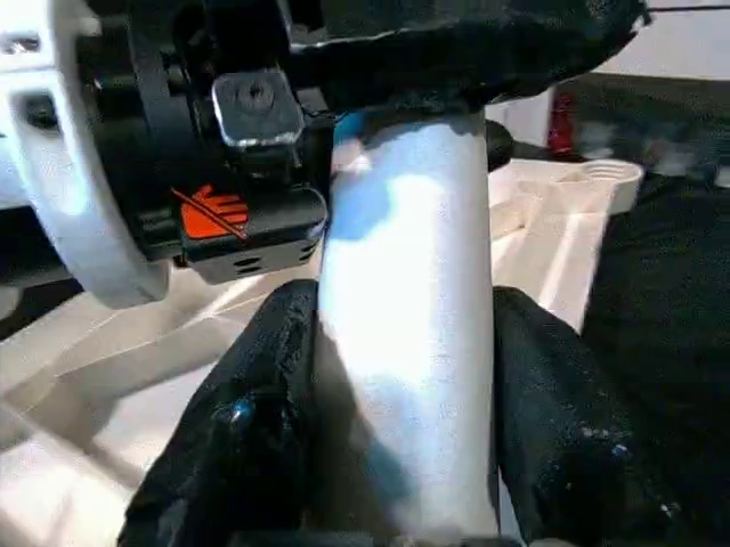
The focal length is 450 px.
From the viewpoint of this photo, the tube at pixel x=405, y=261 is 8.8cm away.
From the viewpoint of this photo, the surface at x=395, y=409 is 8.0cm away.
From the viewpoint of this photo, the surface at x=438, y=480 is 7.7cm away.
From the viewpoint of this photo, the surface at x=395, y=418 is 8.0cm away.
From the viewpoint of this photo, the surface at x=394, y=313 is 8.5cm away.
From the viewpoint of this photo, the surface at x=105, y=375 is 27.2cm away.
